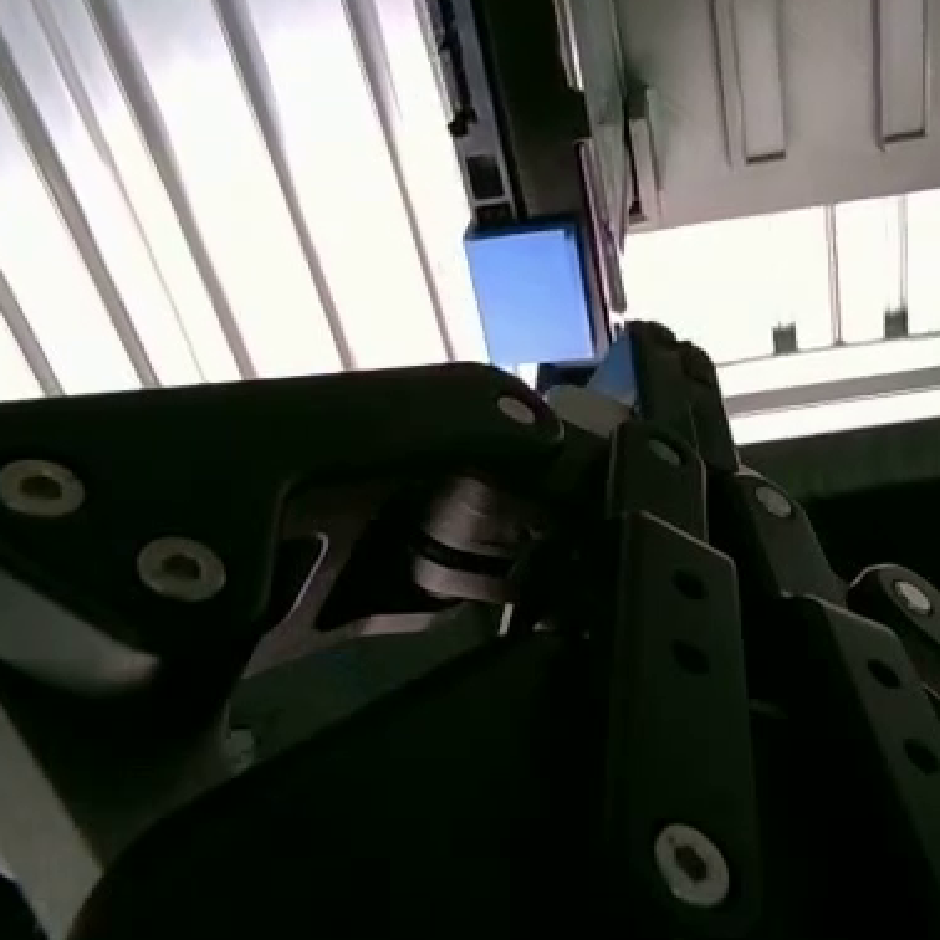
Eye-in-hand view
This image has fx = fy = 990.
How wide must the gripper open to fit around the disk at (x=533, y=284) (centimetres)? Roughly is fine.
2
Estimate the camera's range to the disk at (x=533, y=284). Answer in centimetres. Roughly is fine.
18
